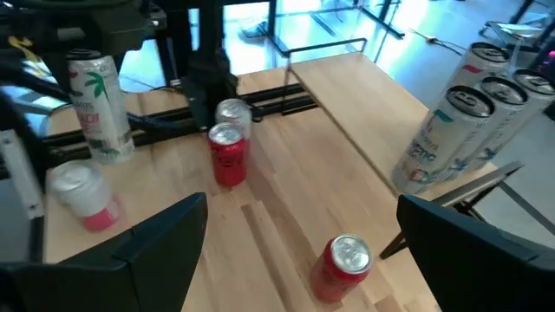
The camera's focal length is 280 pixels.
(1) Suppose the red can at x=342, y=267 stays put and the tall silver printed beverage can at x=95, y=94 gets nudged away from it. Seen from the camera, does the tall silver printed beverage can at x=95, y=94 slide left or right?
1: right
2: left
Solution: 2
(2) Working left-to-right across the frame, which of the red can at x=342, y=267 and the tall silver printed beverage can at x=95, y=94 gets handled last, the tall silver printed beverage can at x=95, y=94 or the red can at x=342, y=267?
1: the red can
2: the tall silver printed beverage can
Solution: 1
